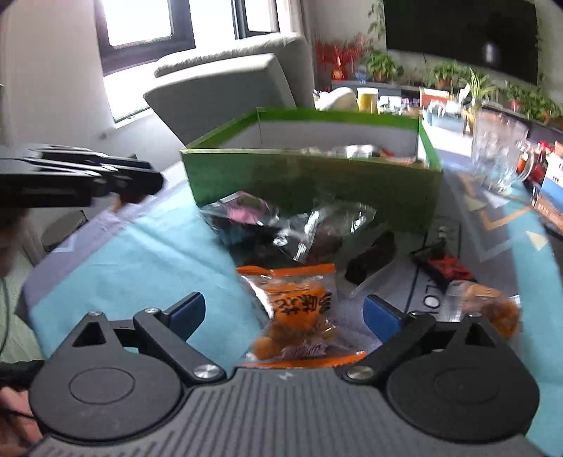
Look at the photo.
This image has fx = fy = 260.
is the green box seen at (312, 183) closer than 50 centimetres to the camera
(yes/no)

yes

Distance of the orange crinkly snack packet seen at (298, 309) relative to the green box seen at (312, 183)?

Roughly 142 millimetres.

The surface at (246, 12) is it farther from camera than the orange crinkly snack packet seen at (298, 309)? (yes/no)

yes

